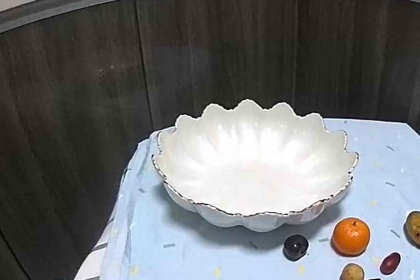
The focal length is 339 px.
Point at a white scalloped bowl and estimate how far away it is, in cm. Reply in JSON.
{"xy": [256, 164], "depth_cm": 53.9}
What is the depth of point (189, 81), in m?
0.722
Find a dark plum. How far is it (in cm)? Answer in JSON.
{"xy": [296, 246], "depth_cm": 37.7}
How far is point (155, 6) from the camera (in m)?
0.589
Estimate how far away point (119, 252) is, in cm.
39.9
